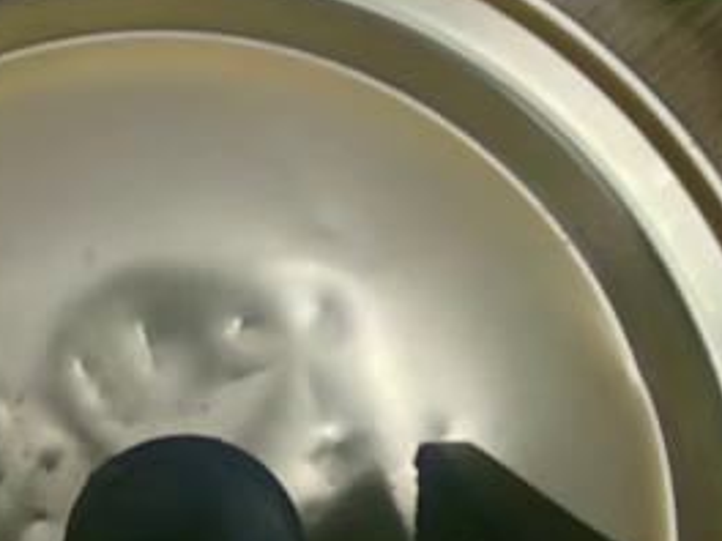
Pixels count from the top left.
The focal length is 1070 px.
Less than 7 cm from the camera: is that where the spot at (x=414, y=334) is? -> nope
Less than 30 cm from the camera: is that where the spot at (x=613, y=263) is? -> yep
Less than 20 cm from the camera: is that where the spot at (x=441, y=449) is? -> yep
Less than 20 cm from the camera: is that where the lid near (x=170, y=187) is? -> yep
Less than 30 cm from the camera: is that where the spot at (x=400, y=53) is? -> yep
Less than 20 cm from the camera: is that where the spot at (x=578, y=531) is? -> yep
